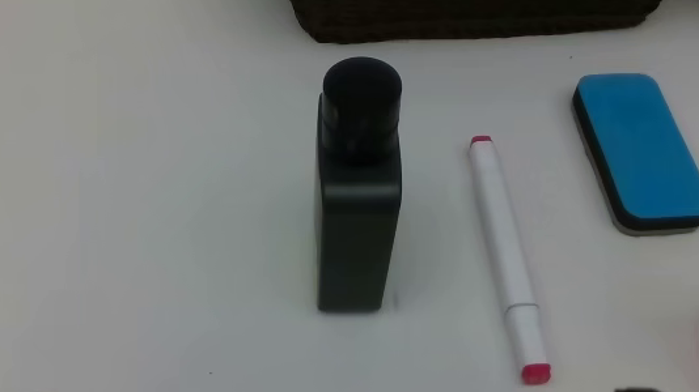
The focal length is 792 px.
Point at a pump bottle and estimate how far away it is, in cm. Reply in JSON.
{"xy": [358, 206], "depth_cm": 33.3}
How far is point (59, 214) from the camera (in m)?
0.45
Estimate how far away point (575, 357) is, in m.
0.40
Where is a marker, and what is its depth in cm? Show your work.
Position in the image: (508, 257)
Edge pixels: (492, 265), (524, 256)
Apparent size = √((524 - 492)² + (265 - 256)²) = 33 px
True size ≈ 1.7 cm
Depth = focal length × true size / apparent size = 792 × 1.7 / 33 = 40.8 cm
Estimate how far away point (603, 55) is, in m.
0.53
